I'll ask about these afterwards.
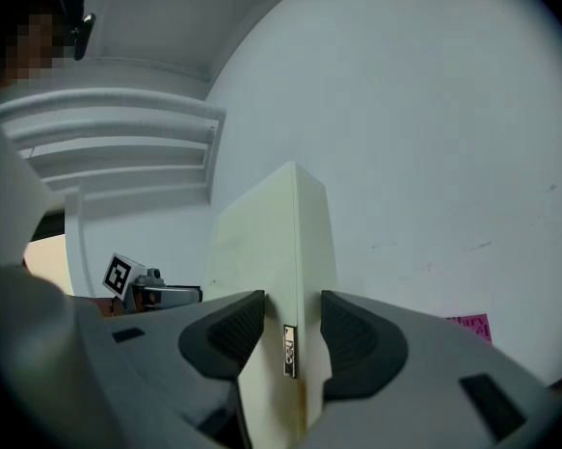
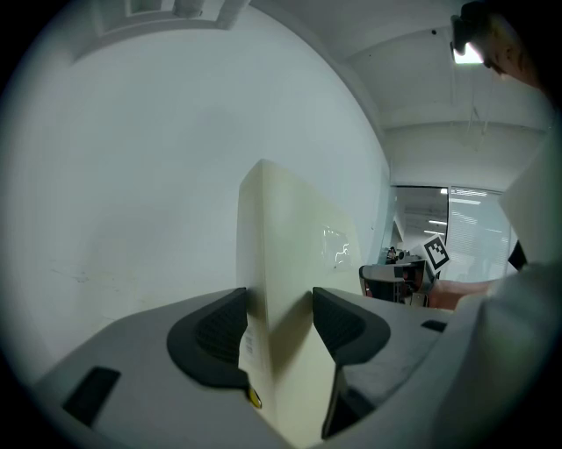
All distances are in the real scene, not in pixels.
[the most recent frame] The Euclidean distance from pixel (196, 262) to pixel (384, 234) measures 69 inches.
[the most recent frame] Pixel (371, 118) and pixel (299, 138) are 86 inches apart.
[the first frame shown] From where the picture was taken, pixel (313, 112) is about 16 inches away.
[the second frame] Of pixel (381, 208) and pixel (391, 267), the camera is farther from pixel (381, 208).
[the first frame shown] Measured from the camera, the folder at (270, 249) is 5 inches away.
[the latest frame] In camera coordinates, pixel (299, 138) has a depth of 22 inches.
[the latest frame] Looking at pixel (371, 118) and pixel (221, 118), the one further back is pixel (371, 118).
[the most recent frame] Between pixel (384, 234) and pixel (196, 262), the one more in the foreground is pixel (196, 262).
